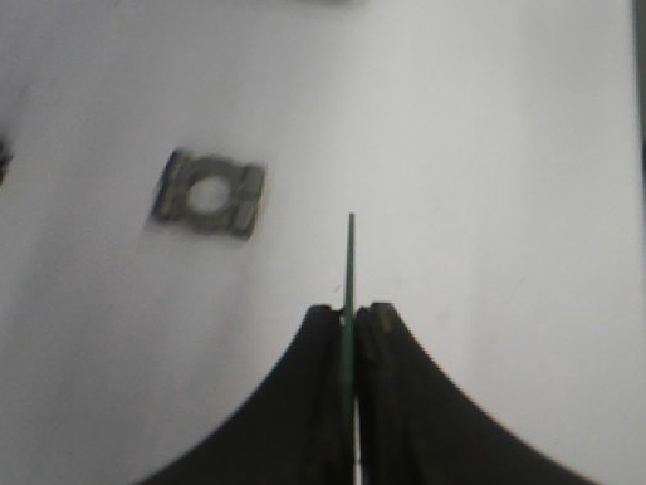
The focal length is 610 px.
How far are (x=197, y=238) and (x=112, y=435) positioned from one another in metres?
0.101

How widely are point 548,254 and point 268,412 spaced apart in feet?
0.926

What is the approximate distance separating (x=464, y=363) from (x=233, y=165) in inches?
6.28

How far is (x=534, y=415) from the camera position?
29.9 cm

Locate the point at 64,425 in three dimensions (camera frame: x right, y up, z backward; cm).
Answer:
(-11.7, -8.3, -29.3)

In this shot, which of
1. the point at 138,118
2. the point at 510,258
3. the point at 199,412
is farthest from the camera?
the point at 138,118

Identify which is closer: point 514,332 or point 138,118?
point 514,332

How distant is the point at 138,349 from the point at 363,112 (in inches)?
7.13

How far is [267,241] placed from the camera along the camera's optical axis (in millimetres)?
330

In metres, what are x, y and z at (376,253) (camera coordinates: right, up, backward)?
(0.029, -0.006, -0.329)

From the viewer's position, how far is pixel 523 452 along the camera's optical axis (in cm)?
6.9

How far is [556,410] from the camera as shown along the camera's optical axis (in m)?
0.300

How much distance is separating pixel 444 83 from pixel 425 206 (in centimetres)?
8.7

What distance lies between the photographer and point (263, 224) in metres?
0.334

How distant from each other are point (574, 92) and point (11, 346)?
1.125 feet

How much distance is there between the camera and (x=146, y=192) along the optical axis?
1.112 ft

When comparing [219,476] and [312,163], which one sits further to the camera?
[312,163]

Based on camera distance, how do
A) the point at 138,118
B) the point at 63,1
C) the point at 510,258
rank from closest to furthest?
the point at 510,258, the point at 138,118, the point at 63,1

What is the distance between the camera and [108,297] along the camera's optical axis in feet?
1.038

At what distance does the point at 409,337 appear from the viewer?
105 millimetres

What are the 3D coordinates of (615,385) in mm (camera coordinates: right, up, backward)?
(144, -70, -305)

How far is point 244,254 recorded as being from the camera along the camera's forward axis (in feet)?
1.072
